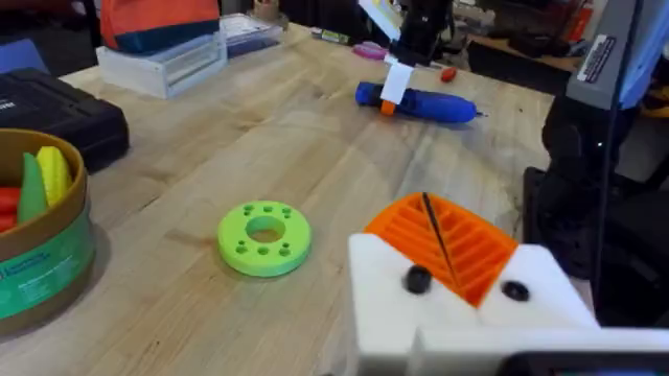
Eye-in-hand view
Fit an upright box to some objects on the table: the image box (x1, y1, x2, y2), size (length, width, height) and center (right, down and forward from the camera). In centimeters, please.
1. green plastic ring: [217, 201, 312, 277]; [8.5, 8.2, 2.0]; [-6.7, 5.0, 36.6] cm

